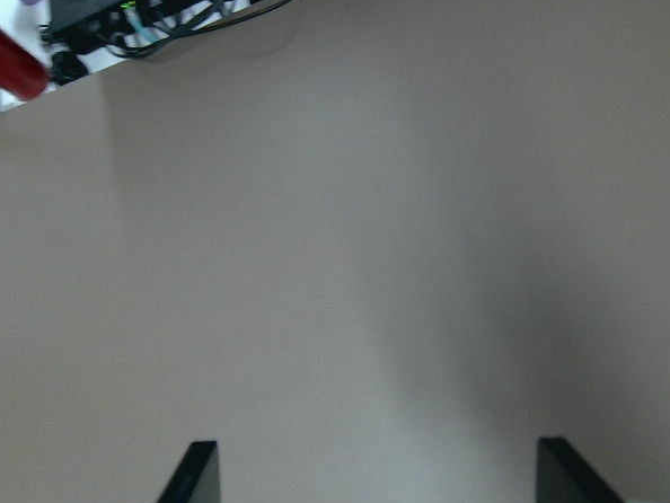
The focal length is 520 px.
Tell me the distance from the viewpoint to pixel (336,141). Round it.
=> approx. 20in
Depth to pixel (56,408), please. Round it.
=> approx. 19in
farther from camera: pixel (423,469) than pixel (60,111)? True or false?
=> false
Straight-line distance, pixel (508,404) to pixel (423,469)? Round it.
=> approx. 3in
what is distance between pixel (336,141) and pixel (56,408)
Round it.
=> approx. 14in
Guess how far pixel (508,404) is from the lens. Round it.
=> approx. 16in
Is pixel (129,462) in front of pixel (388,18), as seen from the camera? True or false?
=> true
